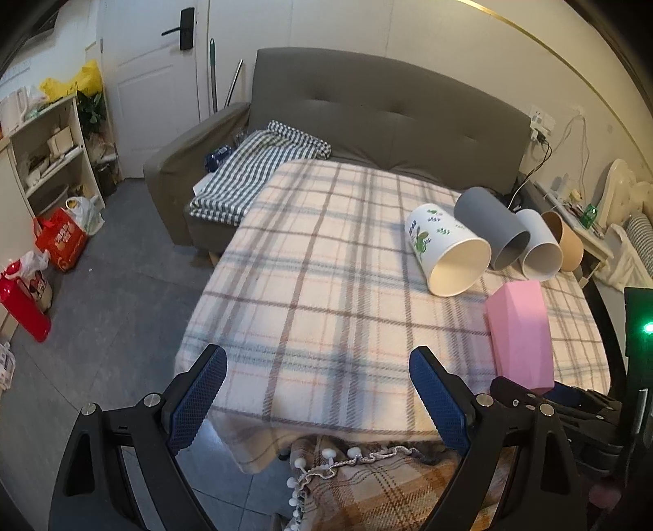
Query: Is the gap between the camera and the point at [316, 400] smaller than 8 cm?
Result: no
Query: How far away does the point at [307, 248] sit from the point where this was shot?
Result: 25.1 cm
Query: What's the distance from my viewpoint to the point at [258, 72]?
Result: 72.2 cm
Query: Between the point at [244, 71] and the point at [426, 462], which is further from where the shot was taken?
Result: the point at [244, 71]
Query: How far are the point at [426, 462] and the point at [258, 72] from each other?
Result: 116.9 cm
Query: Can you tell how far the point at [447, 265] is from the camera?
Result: 22.9 cm
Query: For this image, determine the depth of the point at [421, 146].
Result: 80.5 cm
